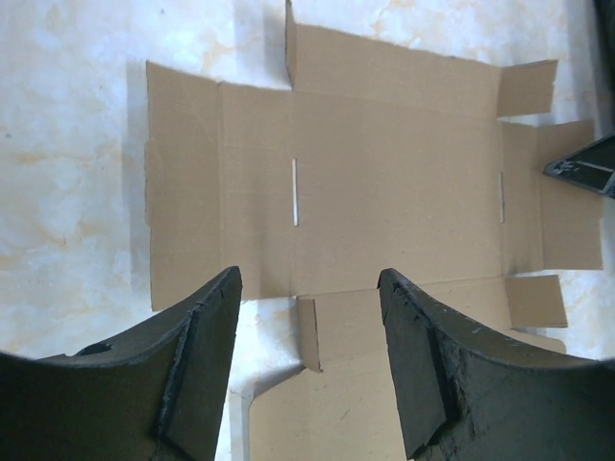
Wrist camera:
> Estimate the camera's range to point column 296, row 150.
The camera is 0.330m from point column 296, row 150.
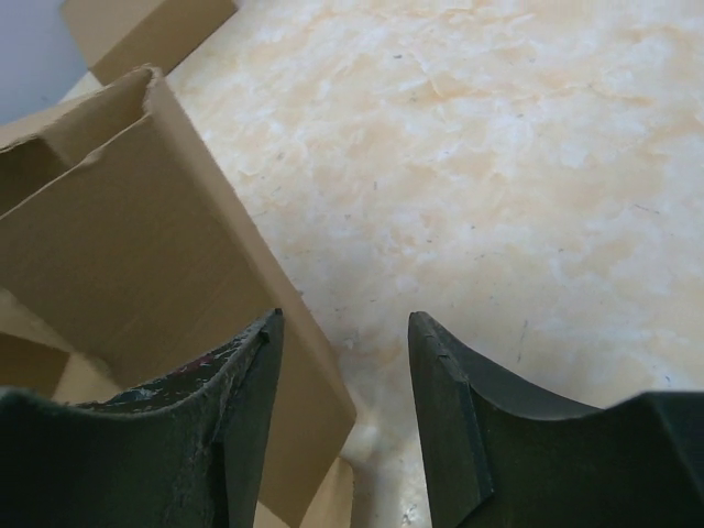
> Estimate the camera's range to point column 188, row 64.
The camera is 0.525m from point column 188, row 64.
